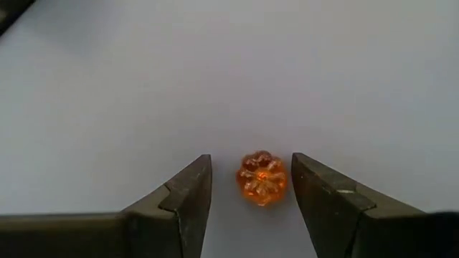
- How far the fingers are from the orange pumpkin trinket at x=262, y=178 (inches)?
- 0.3 in
